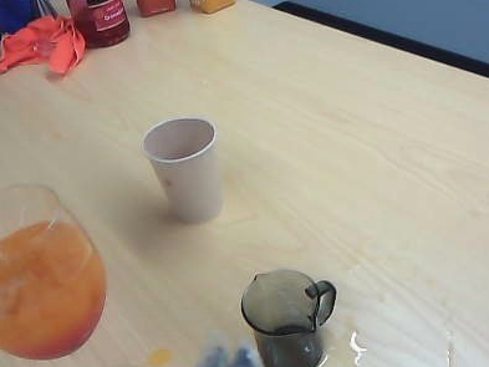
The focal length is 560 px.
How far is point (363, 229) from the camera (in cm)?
55.0
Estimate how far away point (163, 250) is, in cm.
56.2
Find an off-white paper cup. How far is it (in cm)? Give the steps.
Location: (179, 146)
Opposite edges: (177, 118), (188, 221)
Span in the image = √((188 − 177)² + (221 − 118)²) = 104 px
True span ≈ 10.6 cm
Distance = focal length × true span / span in the image = 560 × 10.6 / 104 = 57.1 cm
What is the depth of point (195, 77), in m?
0.851
